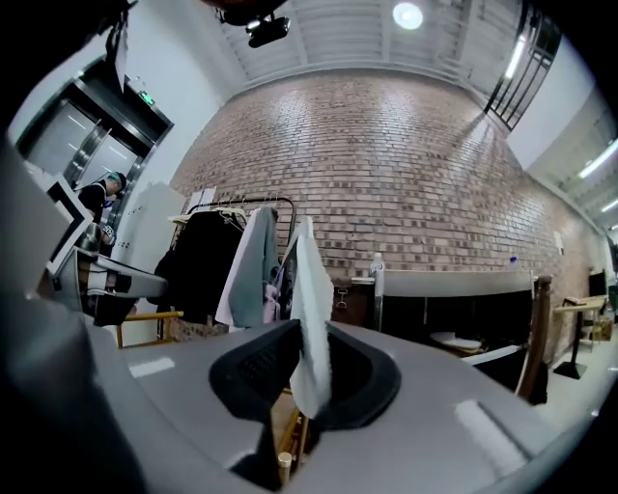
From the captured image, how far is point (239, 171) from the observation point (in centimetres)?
135.8

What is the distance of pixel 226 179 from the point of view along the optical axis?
1367 millimetres

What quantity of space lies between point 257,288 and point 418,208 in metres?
1.132

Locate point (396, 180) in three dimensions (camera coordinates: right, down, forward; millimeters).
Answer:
(665, -513, 990)

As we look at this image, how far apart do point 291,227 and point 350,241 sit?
39.9cm

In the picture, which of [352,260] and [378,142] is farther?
[378,142]

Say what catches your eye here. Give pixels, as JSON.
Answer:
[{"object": "cart", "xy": [454, 284]}, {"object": "slipper", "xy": [311, 318]}]

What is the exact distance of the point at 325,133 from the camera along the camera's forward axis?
4.196 feet

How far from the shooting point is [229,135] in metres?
1.687

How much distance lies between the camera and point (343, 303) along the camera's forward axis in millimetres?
444

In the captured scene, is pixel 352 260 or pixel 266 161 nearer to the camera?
pixel 352 260

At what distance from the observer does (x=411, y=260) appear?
82.2cm

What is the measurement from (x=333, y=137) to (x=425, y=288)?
1.498 meters

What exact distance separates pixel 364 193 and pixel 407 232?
1.345 feet

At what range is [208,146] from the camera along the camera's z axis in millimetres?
1763

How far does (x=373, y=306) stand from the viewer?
408 millimetres

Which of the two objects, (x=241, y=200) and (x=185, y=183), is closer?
(x=241, y=200)

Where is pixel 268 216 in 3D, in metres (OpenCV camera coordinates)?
(-0.208, -0.147, 0.696)
